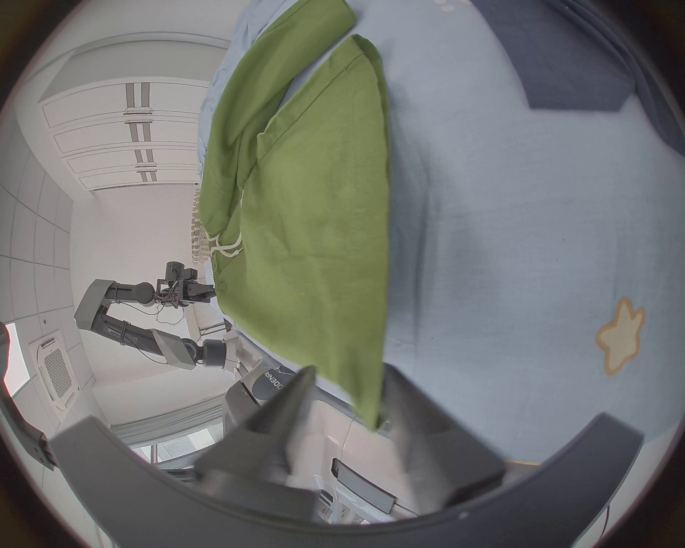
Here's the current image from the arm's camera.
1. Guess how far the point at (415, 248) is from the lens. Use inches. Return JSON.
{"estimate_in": 4.2}
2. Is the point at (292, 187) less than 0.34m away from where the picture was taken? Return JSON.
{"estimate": true}
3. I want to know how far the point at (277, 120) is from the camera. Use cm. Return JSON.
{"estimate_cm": 15.8}
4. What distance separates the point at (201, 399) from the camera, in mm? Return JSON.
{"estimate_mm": 2201}
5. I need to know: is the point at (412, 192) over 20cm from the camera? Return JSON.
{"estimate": false}
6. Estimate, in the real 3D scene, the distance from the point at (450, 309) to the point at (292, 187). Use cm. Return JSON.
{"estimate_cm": 16.1}
